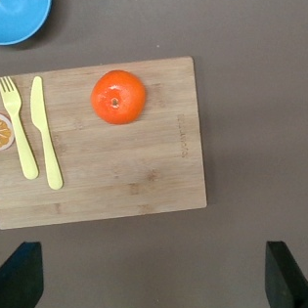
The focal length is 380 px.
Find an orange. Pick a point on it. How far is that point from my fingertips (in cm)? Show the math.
Where the fingertips would meet: pixel (155, 250), depth ≈ 16.4 cm
Orange: pixel (118, 97), depth ≈ 50.5 cm
Forward = object depth − fingertip depth = 50.5 − 16.4 = 34.1 cm
Right of the fingertips ≈ -7.0 cm
Down from the fingertips ≈ -7.5 cm
Straight-line distance = √(forward² + right² + down²) = √(34.1² + (-7.0)² + (-7.5)²) = 35.6 cm
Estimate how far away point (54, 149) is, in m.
0.571
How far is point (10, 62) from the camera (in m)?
0.559
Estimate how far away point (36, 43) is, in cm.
55.6
